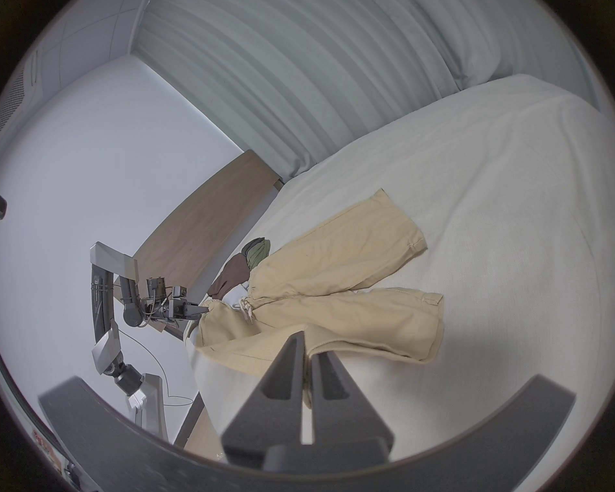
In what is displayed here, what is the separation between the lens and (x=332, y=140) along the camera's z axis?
107.6cm

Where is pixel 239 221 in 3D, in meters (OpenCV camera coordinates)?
(-0.502, -0.184, 1.185)

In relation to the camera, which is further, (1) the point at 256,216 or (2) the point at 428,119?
(1) the point at 256,216

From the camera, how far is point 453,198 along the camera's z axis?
225 millimetres

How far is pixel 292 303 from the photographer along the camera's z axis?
1.018 ft

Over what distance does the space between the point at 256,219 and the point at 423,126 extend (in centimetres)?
119.4

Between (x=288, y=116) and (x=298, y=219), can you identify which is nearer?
(x=298, y=219)

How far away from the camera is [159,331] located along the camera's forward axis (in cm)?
69.3

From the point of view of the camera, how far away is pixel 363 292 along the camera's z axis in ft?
0.775

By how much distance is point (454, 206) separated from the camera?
0.215 meters

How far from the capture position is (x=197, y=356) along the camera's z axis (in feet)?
1.511

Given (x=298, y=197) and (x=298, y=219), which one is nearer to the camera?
(x=298, y=219)

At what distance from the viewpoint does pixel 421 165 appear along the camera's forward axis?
345mm

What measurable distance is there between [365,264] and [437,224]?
0.435 feet

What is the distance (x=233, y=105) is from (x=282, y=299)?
149.7 cm

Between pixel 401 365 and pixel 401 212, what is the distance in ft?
0.825

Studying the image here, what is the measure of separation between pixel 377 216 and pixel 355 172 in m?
0.348

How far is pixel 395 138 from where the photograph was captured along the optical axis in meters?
0.588

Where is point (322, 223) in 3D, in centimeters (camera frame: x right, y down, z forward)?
(4.3, -6.6, 48.1)

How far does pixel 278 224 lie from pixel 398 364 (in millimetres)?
724

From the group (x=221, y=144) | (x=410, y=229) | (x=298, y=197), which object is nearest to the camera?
(x=410, y=229)

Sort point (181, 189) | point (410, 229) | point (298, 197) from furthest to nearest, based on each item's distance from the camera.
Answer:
point (181, 189), point (298, 197), point (410, 229)

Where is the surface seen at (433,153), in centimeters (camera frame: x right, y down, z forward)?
(33.1, -24.1, 34.1)
